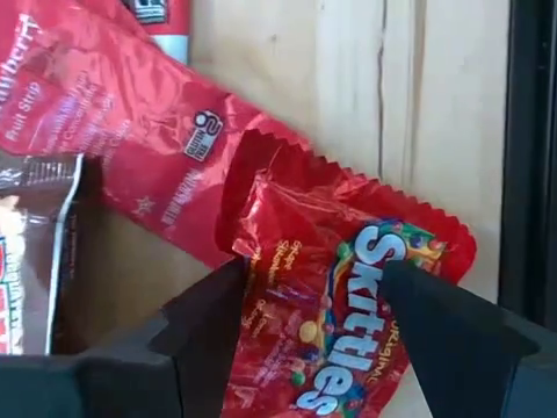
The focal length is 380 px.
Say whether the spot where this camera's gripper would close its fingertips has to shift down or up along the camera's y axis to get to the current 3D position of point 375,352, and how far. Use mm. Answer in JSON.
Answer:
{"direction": "down", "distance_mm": 21}

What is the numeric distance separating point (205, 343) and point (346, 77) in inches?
2.97

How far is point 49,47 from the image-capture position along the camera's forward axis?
96mm

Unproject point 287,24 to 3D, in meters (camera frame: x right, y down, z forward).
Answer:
(0.002, -0.049, 0.100)

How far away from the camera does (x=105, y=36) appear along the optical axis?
9.6 cm

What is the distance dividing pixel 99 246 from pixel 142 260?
0.042 feet

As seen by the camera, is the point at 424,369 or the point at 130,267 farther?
the point at 130,267

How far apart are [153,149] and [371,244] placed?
0.063m

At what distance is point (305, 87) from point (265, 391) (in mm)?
86

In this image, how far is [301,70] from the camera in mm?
102

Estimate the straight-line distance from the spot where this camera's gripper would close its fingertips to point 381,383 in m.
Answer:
0.037

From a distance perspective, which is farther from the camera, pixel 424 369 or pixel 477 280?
pixel 477 280

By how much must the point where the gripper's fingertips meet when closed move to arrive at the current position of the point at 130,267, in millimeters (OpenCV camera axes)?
(-55, -3, 1)

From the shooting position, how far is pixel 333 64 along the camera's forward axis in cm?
10.1

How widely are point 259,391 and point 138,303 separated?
0.044 m

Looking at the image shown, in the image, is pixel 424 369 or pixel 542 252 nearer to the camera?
pixel 424 369

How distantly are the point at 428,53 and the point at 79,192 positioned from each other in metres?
0.099

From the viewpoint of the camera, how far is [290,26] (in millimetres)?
100

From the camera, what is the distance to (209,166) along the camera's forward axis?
10.1cm

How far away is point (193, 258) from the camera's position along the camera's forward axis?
0.109 meters

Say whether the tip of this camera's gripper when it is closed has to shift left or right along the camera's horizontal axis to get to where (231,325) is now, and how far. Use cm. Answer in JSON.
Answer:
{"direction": "left", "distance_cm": 2.2}

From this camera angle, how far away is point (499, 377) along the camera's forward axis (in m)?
0.060

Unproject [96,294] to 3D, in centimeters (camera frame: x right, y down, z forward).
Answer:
(-5.4, 2.5, 11.1)

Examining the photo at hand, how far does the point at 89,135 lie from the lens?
0.325 ft

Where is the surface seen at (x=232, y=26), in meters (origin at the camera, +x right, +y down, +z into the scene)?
(-0.012, -0.049, 0.101)
